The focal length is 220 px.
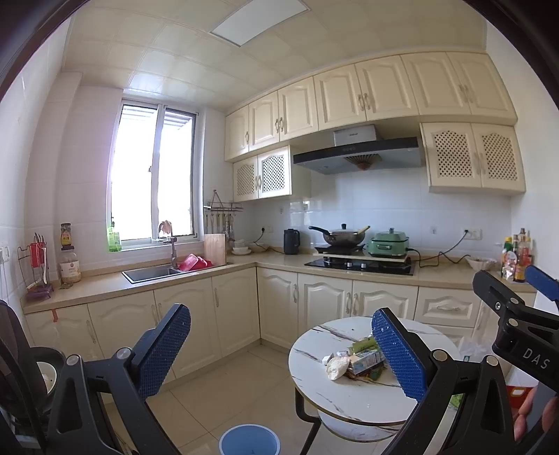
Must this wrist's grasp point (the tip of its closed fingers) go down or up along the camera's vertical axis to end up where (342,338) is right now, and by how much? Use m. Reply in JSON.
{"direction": "down", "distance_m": 0.312}

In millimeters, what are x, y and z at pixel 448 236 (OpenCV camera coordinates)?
(1281, -5, 1352)

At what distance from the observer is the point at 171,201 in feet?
6.267

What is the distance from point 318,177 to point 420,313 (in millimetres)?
1465

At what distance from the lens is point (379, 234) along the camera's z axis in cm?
131.7

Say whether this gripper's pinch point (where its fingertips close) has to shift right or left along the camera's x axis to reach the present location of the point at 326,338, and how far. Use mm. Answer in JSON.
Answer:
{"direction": "right", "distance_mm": 164}

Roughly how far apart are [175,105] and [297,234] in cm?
178.9

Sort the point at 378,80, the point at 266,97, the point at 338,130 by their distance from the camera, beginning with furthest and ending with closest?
the point at 266,97
the point at 338,130
the point at 378,80

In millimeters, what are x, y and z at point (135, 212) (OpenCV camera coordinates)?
(-1193, -204, 1616)

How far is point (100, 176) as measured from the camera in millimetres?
1270

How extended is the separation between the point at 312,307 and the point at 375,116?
1.344m

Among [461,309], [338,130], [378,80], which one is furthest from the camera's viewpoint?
[338,130]

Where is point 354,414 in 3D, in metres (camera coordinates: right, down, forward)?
(0.161, 0.376, 0.352)

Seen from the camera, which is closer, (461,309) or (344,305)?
(461,309)

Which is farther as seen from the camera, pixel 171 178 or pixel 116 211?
pixel 171 178

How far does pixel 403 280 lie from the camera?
1.095m

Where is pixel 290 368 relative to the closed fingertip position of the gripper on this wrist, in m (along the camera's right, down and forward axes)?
(0.034, 0.327, 0.423)

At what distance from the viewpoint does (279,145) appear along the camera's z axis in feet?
6.023

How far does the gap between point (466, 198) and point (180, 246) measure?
2319 mm

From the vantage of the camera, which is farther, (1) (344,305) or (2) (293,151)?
(2) (293,151)

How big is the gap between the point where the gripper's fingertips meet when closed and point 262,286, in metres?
1.687

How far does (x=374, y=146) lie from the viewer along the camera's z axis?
1220 mm

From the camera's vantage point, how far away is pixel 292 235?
2099 mm

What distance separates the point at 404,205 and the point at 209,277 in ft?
5.052

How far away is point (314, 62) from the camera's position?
53.30 inches

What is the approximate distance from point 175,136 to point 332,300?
2.019 metres

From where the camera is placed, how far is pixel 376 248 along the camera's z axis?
1.290m
